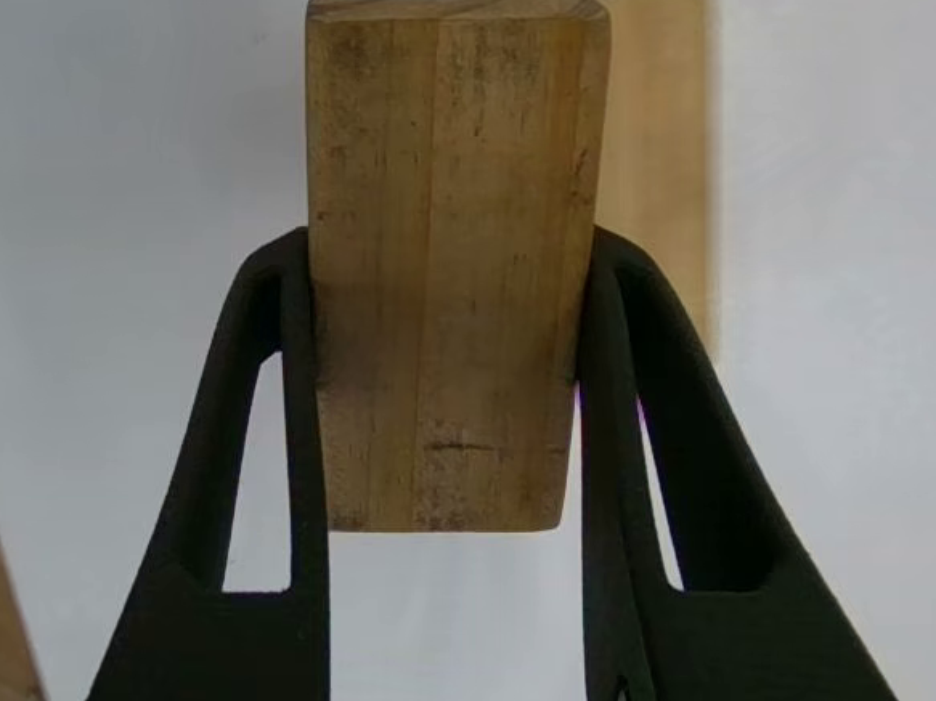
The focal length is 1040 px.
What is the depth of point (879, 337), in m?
0.23
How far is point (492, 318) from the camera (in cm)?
12.1
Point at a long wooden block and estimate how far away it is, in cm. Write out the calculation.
Pixel: (408, 421)
Edges: (310, 262), (586, 262)
Apparent size = 586 - 310 = 276 px
Actual size ≈ 3.1 cm
Distance = focal length × actual size / apparent size = 1040 × 3.1 / 276 = 11.7 cm
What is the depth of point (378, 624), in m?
0.23
